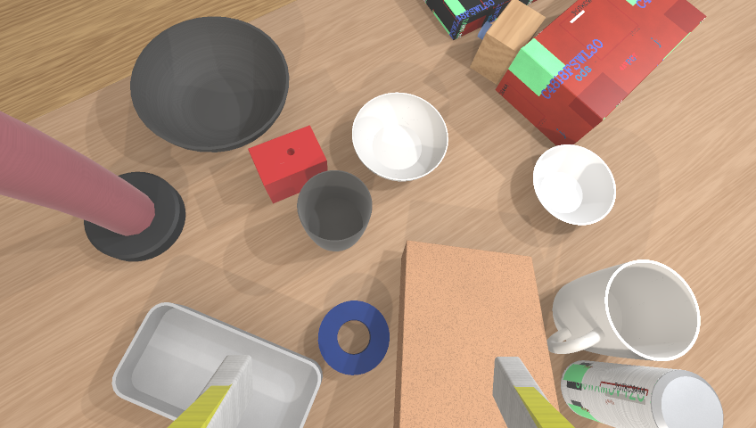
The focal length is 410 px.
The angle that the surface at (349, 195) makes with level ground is 84°.
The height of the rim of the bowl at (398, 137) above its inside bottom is 28mm.
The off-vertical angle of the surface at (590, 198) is 37°.
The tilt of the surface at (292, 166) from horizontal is 0°.
